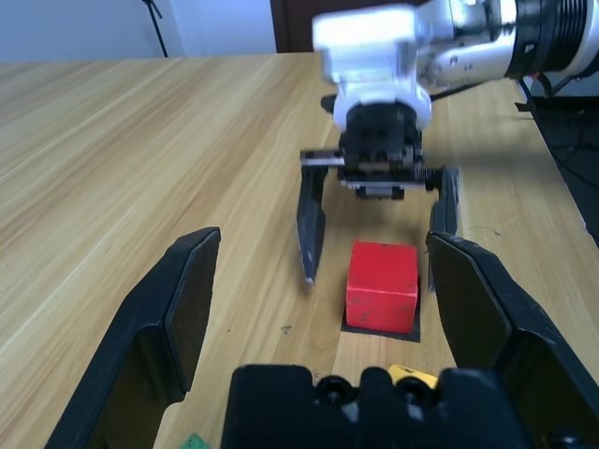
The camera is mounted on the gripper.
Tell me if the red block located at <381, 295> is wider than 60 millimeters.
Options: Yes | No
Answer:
No
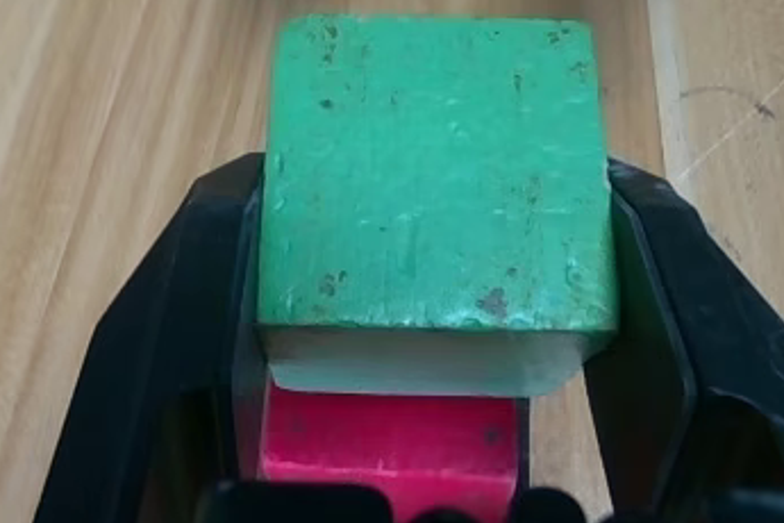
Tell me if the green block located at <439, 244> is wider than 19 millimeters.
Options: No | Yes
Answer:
Yes
